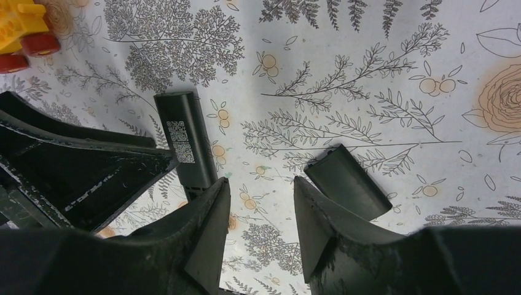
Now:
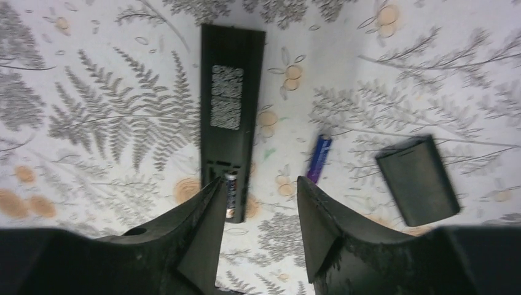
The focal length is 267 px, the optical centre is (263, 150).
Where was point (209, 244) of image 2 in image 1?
on the gripper
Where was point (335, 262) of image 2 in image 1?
on the gripper
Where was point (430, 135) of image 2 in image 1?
[341, 144]
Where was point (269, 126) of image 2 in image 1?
[221, 156]
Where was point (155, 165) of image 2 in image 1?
[162, 194]
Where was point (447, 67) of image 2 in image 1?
[329, 89]
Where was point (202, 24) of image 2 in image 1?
[155, 95]
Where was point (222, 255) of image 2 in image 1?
[224, 262]
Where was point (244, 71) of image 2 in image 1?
[183, 122]
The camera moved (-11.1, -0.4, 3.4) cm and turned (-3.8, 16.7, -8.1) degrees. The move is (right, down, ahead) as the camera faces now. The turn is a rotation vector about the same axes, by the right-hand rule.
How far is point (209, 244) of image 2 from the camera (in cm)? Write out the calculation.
Same point in image 1: it moves with the camera, so can't triangulate
Depth ≈ 10.4 cm
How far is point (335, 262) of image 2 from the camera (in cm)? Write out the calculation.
Same point in image 1: it moves with the camera, so can't triangulate
Depth ≈ 7.2 cm
